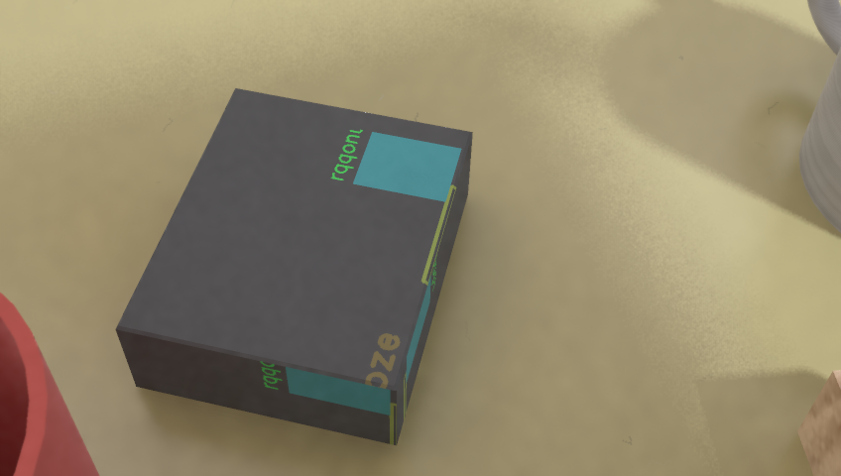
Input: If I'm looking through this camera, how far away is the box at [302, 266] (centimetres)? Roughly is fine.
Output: 30 cm
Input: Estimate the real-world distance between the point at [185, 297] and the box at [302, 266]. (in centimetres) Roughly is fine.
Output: 3 cm
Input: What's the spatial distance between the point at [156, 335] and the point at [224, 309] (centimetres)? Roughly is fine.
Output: 2 cm
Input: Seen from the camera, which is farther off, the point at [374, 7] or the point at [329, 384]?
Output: the point at [374, 7]
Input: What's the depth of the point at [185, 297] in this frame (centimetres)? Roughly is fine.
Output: 29 cm
